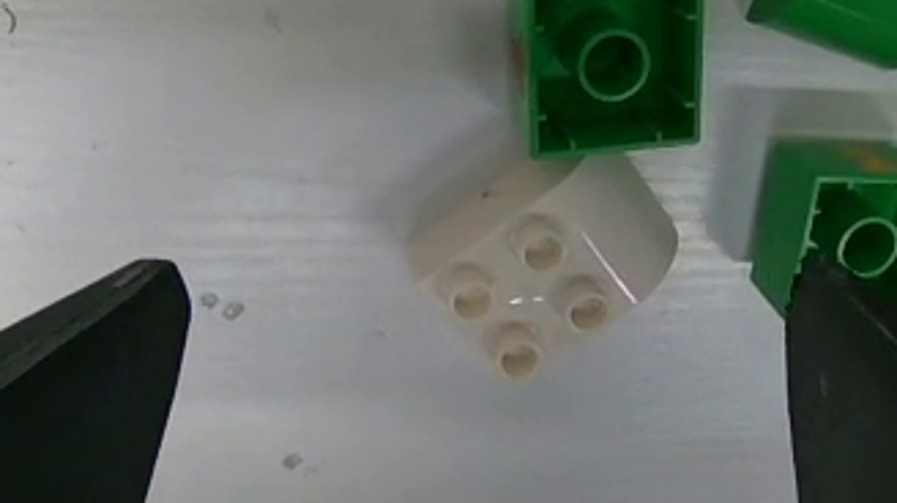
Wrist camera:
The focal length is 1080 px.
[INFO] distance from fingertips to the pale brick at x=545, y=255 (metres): 0.055
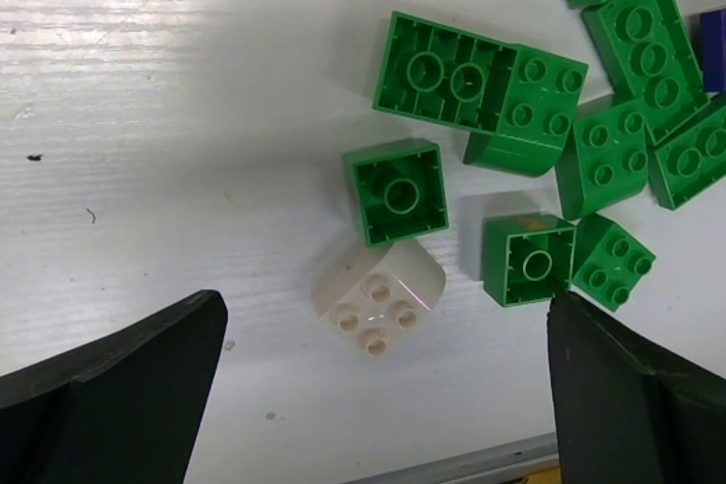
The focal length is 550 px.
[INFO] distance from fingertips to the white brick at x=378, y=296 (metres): 0.057
